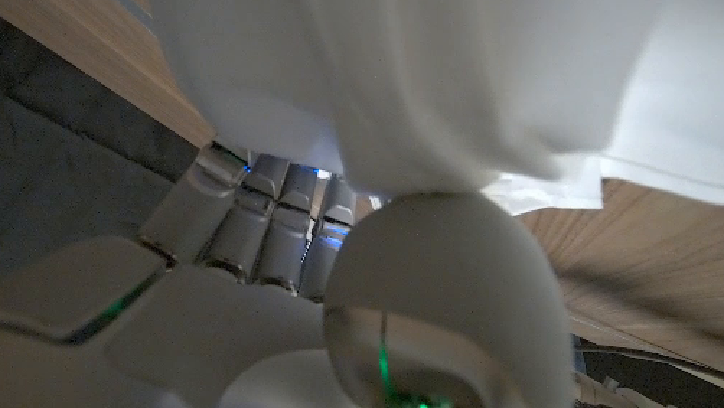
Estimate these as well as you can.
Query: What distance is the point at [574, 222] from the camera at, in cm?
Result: The camera is 19.2 centimeters from the point at [574, 222].
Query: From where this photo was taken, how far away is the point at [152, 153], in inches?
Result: Maybe 20.1 inches.
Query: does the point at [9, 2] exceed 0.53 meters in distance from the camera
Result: No
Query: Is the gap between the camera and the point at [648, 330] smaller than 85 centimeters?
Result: Yes
